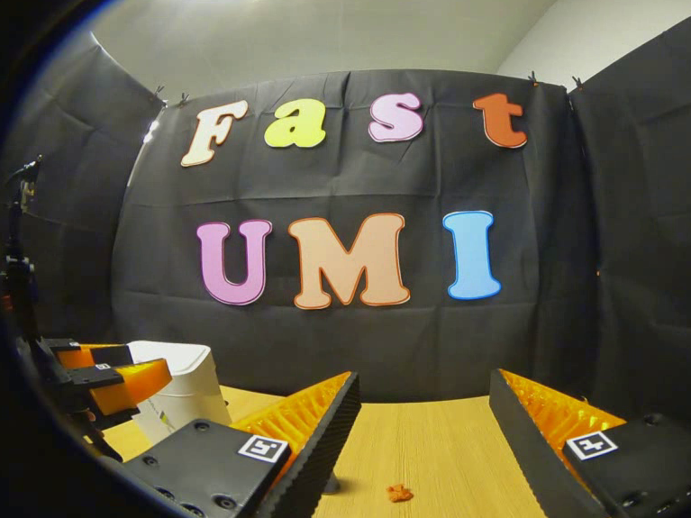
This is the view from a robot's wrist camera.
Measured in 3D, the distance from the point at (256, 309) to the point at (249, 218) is 34cm.
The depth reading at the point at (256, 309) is 97cm.
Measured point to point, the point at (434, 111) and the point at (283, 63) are 140cm apart.
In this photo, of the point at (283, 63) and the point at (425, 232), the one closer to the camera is the point at (425, 232).
